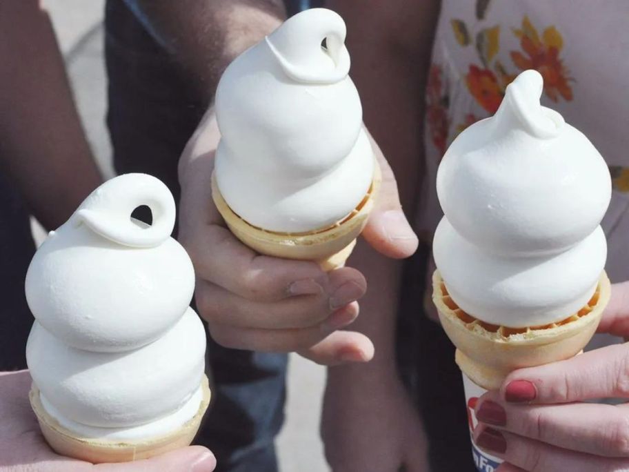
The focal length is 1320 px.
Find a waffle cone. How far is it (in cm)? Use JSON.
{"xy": [110, 446], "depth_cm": 43.5}
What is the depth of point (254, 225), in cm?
48.8
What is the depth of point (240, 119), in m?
0.463
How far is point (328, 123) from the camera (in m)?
0.464
